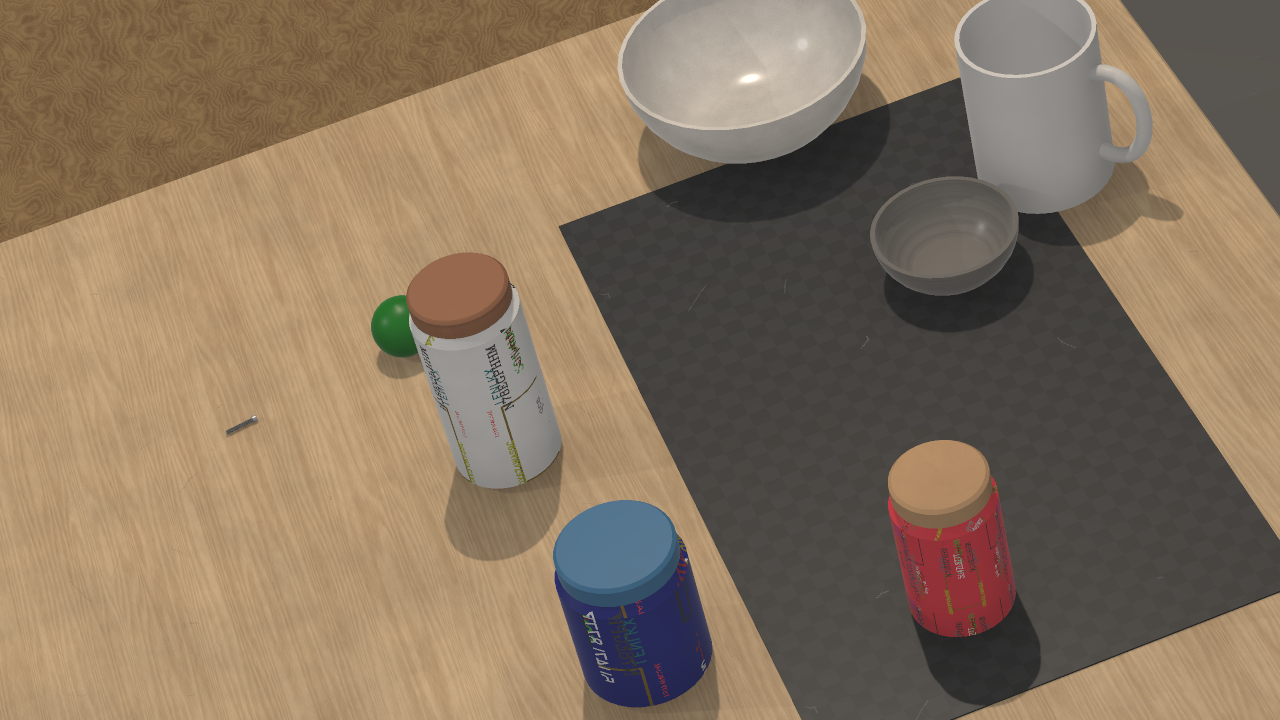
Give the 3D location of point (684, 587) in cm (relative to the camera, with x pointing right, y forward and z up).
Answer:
(2.5, 191.6, -12.6)

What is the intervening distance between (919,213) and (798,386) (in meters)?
0.15

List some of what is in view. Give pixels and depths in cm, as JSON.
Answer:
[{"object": "ball", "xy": [393, 328], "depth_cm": 218.2}, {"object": "jar", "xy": [483, 370], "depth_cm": 203.1}]

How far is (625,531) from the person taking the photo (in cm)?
191.9

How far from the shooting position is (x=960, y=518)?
74.03 inches

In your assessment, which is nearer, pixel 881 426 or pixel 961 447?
pixel 961 447

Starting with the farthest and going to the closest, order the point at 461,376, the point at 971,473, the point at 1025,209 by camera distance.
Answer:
the point at 1025,209 → the point at 461,376 → the point at 971,473

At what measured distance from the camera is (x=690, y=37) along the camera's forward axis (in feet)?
7.64

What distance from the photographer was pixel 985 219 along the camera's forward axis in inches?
85.53

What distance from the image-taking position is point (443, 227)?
2.29 meters

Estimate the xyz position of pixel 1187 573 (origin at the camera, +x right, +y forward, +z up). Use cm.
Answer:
(30.9, 195.1, -12.1)

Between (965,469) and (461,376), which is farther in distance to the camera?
(461,376)

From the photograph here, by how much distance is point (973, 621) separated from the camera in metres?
1.93

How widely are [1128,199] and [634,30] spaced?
353 millimetres

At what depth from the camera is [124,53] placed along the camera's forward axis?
246.1 cm

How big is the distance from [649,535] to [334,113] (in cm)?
73.3

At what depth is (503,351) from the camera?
6.660ft

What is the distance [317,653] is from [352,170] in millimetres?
437
